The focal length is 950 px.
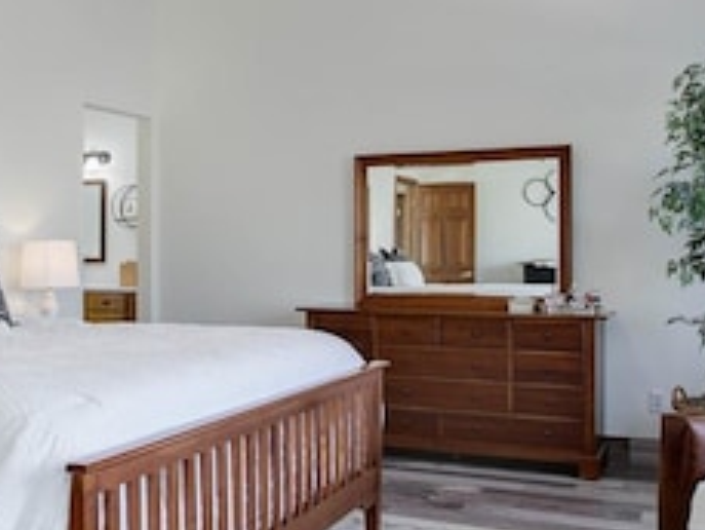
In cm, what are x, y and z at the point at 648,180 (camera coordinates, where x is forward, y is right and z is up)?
(579, 159, 48)

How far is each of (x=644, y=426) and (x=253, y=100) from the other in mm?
3133

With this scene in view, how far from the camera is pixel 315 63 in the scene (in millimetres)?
6349

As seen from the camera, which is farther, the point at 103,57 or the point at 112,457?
the point at 103,57

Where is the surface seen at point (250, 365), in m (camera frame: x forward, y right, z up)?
(3.06, -0.34, -0.32)

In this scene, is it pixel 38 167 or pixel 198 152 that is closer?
pixel 38 167

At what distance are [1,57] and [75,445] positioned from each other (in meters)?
3.74

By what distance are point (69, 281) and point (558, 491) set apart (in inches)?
109

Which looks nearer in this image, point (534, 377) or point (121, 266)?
point (534, 377)

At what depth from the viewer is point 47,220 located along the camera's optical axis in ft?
18.2

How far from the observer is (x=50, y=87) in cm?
556

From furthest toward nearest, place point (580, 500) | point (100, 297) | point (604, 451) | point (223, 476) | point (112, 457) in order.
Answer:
point (100, 297) → point (604, 451) → point (580, 500) → point (223, 476) → point (112, 457)

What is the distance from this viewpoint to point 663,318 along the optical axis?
583 cm

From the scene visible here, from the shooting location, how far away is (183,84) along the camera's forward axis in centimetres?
665

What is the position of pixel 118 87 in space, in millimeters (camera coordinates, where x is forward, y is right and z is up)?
(6280, -1604, 1208)

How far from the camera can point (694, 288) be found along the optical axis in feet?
18.8

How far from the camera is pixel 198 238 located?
6630mm

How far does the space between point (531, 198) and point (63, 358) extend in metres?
3.70

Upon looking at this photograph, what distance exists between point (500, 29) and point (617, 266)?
1551mm

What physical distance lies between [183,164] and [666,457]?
424cm

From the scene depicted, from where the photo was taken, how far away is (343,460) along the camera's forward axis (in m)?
3.63

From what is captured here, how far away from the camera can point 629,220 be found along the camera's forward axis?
19.2ft

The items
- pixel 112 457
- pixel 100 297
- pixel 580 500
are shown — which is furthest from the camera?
pixel 100 297
